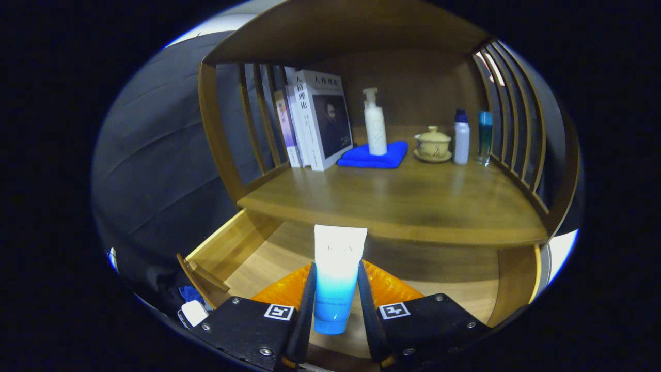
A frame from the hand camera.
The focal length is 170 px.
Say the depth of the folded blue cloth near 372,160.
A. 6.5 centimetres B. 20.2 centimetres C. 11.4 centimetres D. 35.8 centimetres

D

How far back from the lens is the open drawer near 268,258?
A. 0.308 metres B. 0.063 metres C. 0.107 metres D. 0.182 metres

A

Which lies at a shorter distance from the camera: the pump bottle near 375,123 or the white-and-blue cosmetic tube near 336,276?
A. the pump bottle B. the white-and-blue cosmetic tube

B

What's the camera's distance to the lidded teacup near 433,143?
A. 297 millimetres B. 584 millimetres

A

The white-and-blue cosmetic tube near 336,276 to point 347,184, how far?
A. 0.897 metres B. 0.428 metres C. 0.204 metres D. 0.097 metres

C

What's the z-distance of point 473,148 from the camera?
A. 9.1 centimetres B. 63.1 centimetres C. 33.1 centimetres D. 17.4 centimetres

C

